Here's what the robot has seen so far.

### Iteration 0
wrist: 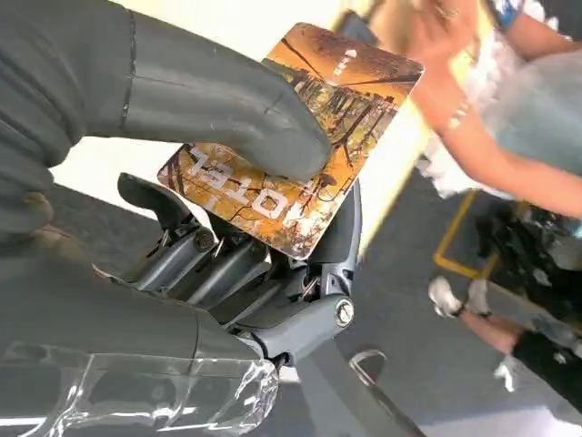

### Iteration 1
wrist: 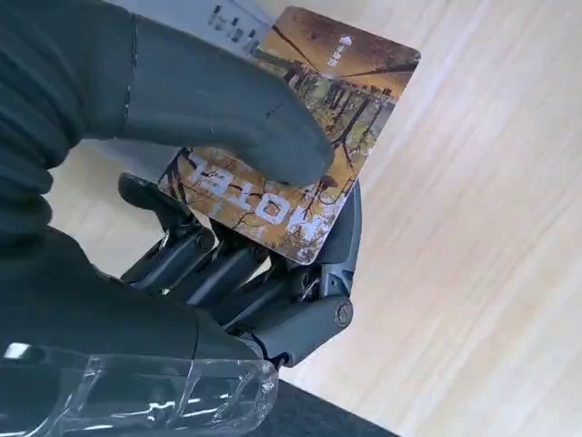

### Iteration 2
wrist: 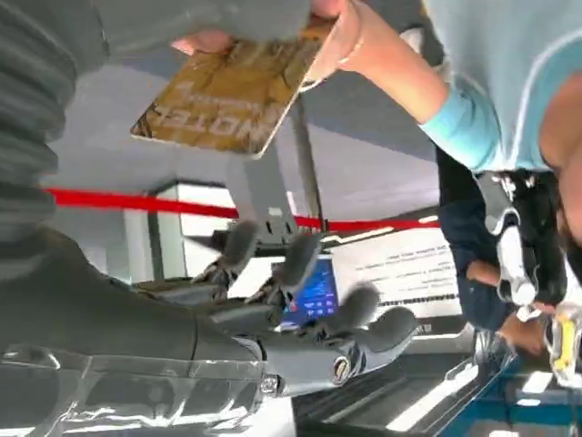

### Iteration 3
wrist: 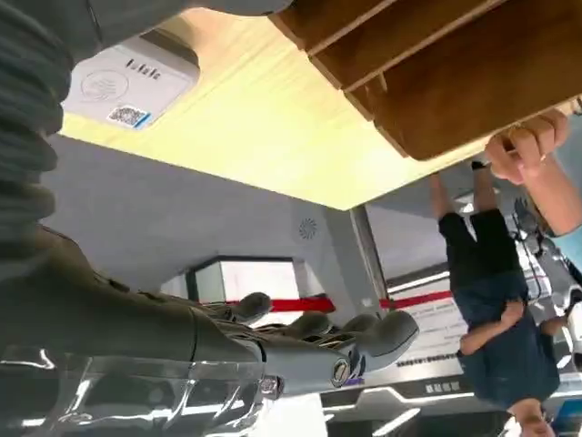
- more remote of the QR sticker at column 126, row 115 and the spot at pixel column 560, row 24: The QR sticker at column 126, row 115
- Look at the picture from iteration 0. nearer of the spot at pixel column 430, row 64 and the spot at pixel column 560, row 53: The spot at pixel column 430, row 64
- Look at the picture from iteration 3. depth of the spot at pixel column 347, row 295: 1.480 m
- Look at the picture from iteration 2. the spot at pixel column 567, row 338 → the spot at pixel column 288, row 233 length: 1.100 m
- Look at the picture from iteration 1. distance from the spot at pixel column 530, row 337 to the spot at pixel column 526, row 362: 0.018 m
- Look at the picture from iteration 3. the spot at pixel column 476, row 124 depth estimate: 0.194 m
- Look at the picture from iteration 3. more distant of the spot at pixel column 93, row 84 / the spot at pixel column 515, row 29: The spot at pixel column 93, row 84
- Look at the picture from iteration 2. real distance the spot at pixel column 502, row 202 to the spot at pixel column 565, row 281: 0.372 m
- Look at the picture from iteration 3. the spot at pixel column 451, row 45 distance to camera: 0.212 m
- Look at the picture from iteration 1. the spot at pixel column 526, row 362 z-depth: 0.256 m
